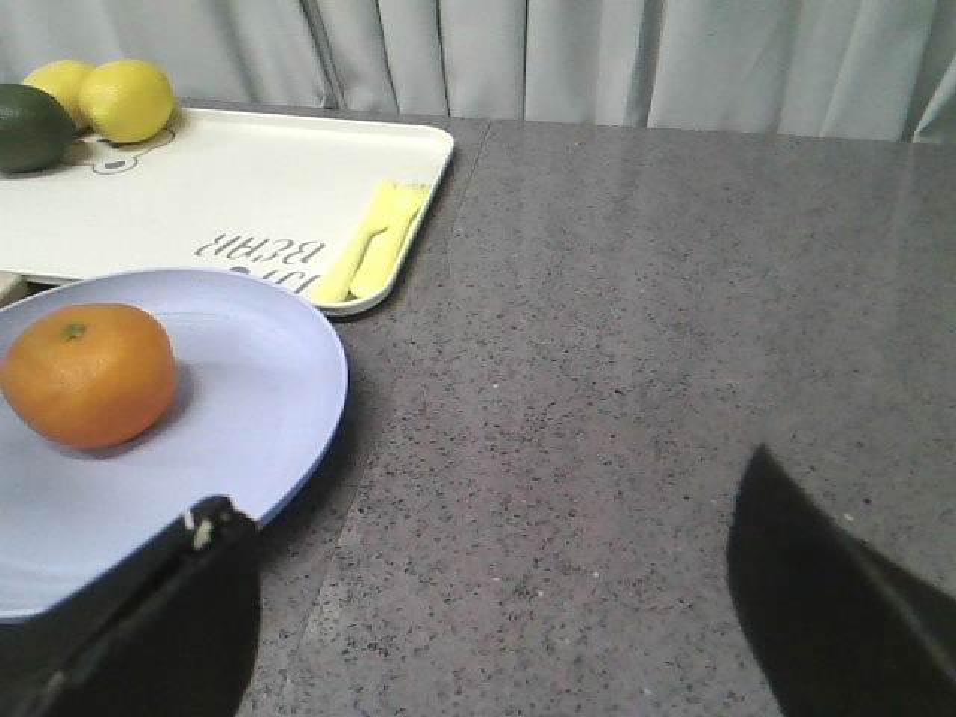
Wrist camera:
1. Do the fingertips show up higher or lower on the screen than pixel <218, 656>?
higher
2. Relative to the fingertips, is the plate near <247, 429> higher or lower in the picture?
higher
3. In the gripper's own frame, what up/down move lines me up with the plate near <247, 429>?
down by 4.1 in
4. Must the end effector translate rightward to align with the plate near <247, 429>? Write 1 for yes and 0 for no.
0
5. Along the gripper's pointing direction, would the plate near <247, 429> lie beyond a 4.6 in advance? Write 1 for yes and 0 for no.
1
